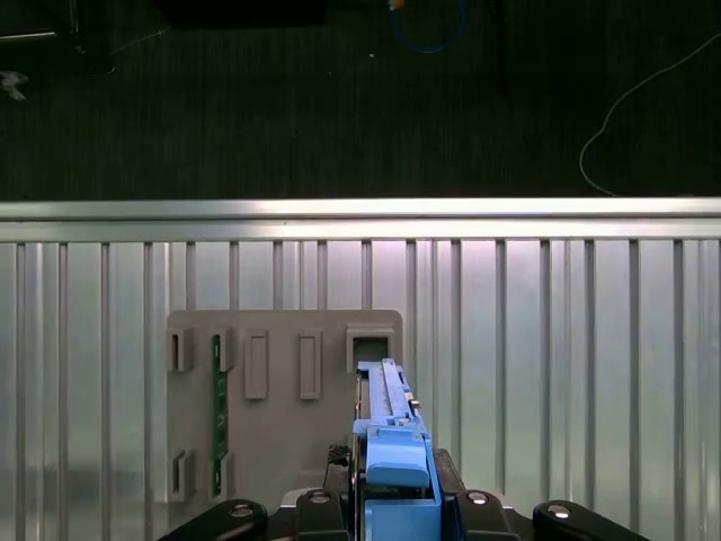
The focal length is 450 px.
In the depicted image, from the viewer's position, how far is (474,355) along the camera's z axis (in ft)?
1.31

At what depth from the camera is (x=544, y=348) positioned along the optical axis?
0.40 m

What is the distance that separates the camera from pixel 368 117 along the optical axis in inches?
47.82

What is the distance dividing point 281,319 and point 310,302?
30 mm

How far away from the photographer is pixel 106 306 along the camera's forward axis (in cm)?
40.2

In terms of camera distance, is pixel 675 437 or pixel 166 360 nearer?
pixel 166 360

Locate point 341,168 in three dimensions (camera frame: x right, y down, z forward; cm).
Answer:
(-5.1, -29.4, 121.8)

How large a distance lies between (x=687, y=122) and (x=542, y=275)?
117.0 cm

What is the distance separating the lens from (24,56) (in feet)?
4.04

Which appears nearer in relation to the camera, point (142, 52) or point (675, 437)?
point (675, 437)

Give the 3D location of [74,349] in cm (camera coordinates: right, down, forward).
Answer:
(-26.0, 6.7, 40.2)

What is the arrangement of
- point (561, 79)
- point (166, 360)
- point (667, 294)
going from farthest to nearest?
point (561, 79) > point (667, 294) > point (166, 360)

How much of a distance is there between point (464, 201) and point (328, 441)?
0.24 metres

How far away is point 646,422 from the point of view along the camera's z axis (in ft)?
1.30

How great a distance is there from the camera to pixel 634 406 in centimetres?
39.7

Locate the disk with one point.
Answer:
[385, 395]

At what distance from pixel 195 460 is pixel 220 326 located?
12.1cm

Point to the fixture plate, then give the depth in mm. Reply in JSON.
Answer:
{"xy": [283, 407], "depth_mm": 387}

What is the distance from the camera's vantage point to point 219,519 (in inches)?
3.98
